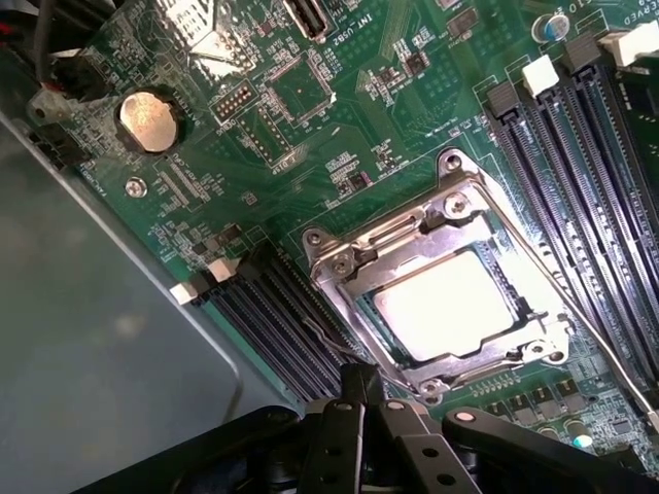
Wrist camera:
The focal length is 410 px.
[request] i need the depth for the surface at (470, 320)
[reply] The surface at (470, 320) sits about 6.1 in away.
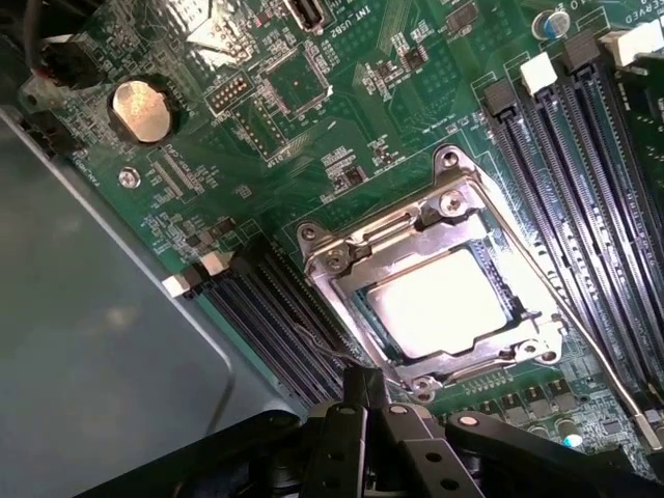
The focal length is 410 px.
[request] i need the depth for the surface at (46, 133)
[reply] The surface at (46, 133) sits about 5.5 in away.
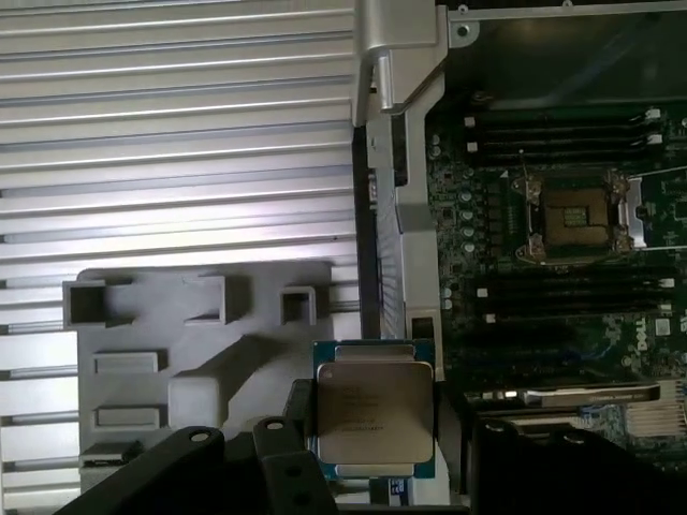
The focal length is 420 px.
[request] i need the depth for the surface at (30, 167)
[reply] The surface at (30, 167) sits about 14.3 in away.
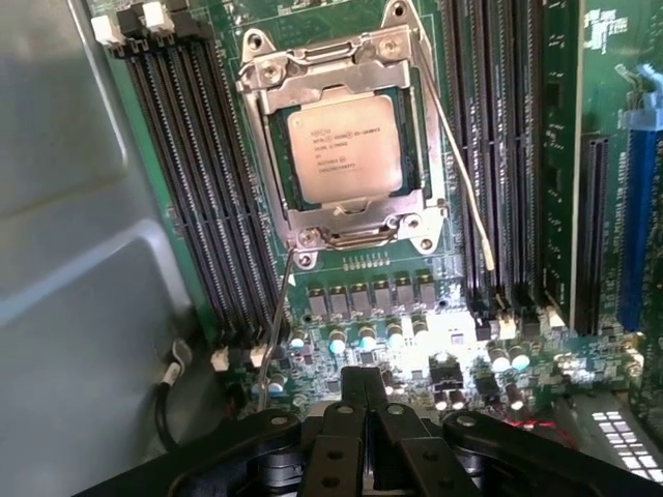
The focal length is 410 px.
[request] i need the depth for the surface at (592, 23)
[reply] The surface at (592, 23) sits about 5.8 in away.
